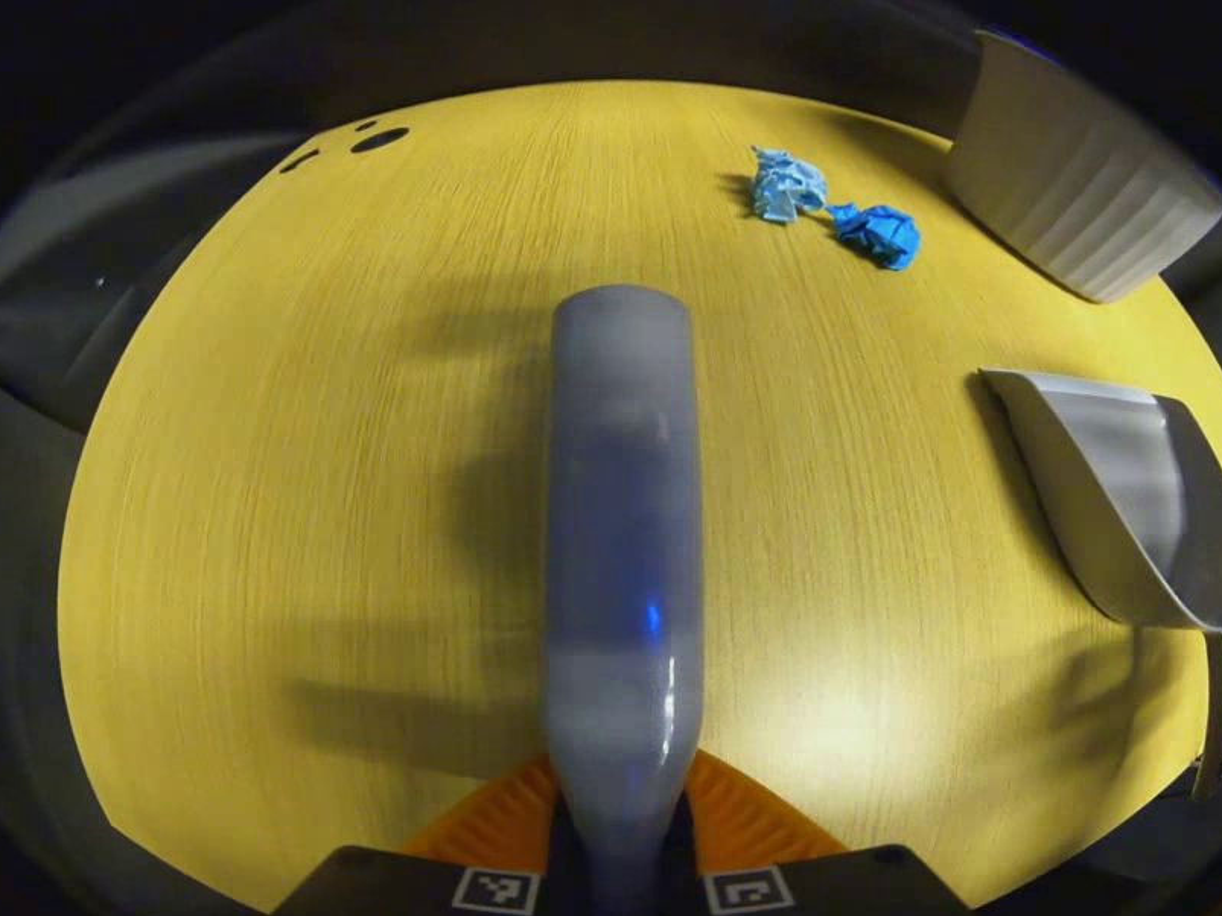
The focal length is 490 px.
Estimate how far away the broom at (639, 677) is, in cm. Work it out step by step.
Real span: about 3.6 cm
Endpoints: (544, 677), (702, 677)
Span in pixels = 702 - 544 = 158 px
Depth = focal length * real span / span in pixels = 490 * 3.6 / 158 = 11.2 cm
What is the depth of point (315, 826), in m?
0.135
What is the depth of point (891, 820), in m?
0.134
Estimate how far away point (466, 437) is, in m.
0.172
